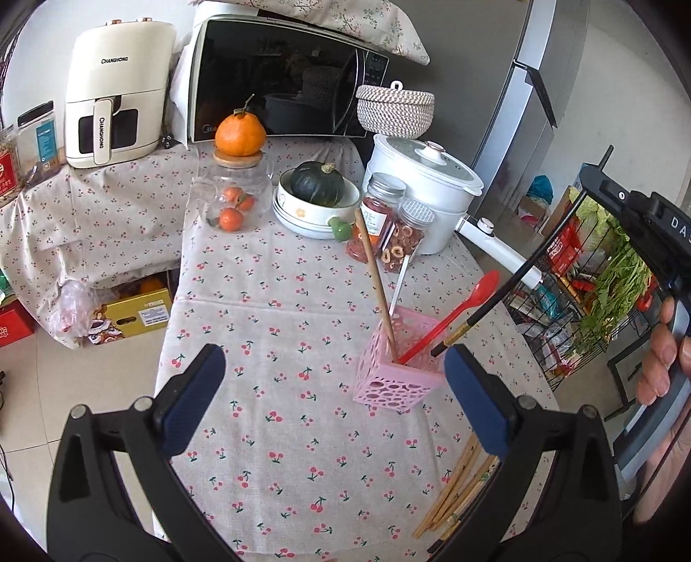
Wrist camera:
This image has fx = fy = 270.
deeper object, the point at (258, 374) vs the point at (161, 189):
point at (161, 189)
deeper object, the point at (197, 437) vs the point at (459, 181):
point at (459, 181)
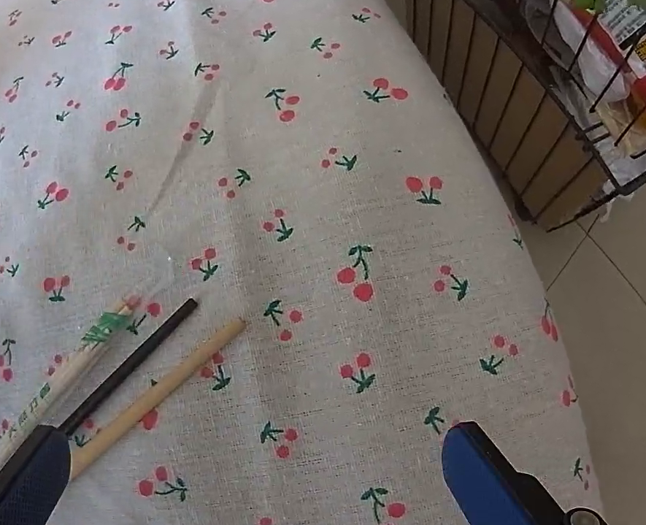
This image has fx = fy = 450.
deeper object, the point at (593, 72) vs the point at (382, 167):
point at (593, 72)
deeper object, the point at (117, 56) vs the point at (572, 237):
point at (572, 237)
